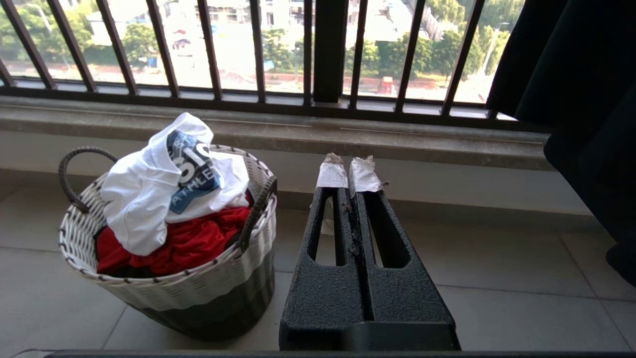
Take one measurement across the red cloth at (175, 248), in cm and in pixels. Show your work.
True size ≈ 7.5 cm
Endpoints: (171, 224), (179, 271)
Size in the image = √((179 − 171)² + (271 − 224)²) = 48 px
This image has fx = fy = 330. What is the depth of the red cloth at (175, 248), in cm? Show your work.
Depth = focal length × true size / size in the image = 330 × 7.5 / 48 = 51.6 cm
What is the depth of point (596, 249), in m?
0.935
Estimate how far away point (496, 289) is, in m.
0.832
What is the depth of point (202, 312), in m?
0.589
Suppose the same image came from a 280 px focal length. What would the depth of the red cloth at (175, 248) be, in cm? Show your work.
Depth = focal length × true size / size in the image = 280 × 7.5 / 48 = 43.8 cm
